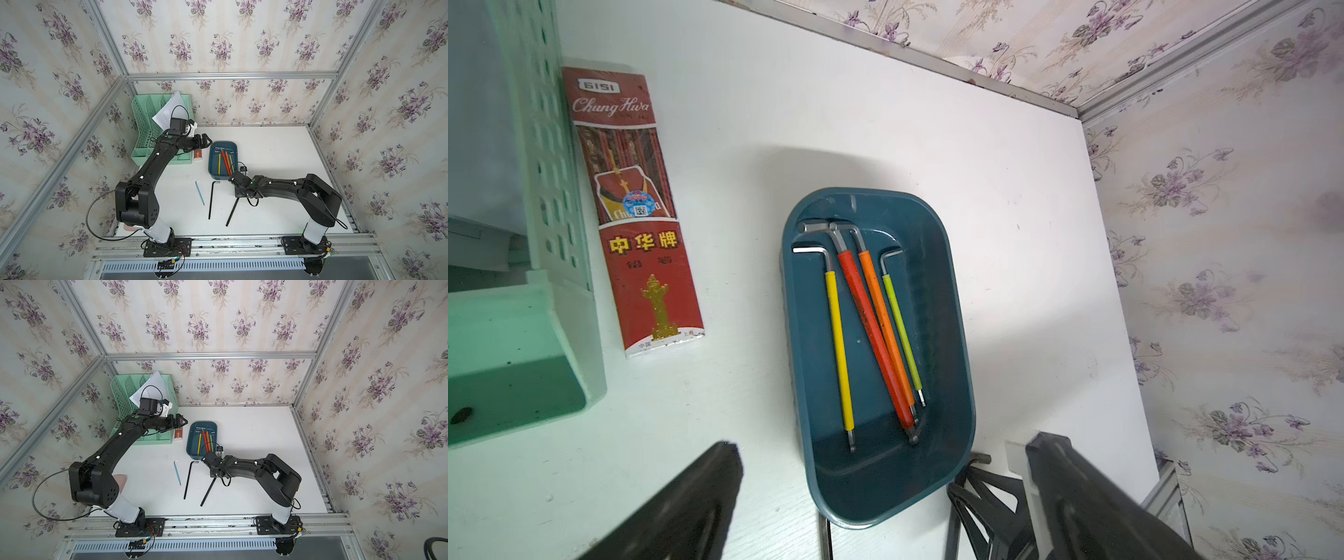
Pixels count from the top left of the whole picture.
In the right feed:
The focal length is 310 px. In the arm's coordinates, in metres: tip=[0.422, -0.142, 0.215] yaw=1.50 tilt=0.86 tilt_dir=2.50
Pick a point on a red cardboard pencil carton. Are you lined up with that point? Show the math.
Red cardboard pencil carton: pixel (636, 219)
Spot straight below the gripper: (760, 387)
Offset right in the picture ≈ -0.096 m
Offset up in the picture ≈ 0.115 m
Picture right, in the arm's axes = (cos(yaw), sin(yaw)) = (cos(1.50), sin(1.50)) = (0.071, 0.997)
Picture up, in the arm's axes = (-sin(yaw), cos(yaw)) = (-0.997, 0.071)
Move = offset right × picture right + offset up × picture up = -0.096 × (0.071, 0.997) + 0.115 × (-0.997, 0.071) = (-0.121, -0.088) m
New position = tip + move = (0.422, -0.142) + (-0.121, -0.088) = (0.301, -0.230) m
Length of the move = √((-0.121)² + (-0.088)²) = 0.150 m
Lined up (within 0.02 m)? 0.150 ≥ 0.02, so no
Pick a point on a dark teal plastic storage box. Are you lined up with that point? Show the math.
Dark teal plastic storage box: pixel (942, 310)
Spot straight below the gripper: (760, 387)
Offset right in the picture ≈ 0.165 m
Offset up in the picture ≈ 0.068 m
Picture right, in the arm's axes = (cos(yaw), sin(yaw)) = (cos(1.50), sin(1.50)) = (0.071, 0.997)
Picture up, in the arm's axes = (-sin(yaw), cos(yaw)) = (-0.997, 0.071)
Move = offset right × picture right + offset up × picture up = 0.165 × (0.071, 0.997) + 0.068 × (-0.997, 0.071) = (-0.056, 0.169) m
New position = tip + move = (0.422, -0.142) + (-0.056, 0.169) = (0.366, 0.027) m
Length of the move = √((-0.056)² + 0.169²) = 0.178 m
Lined up (within 0.02 m)? 0.178 ≥ 0.02, so no
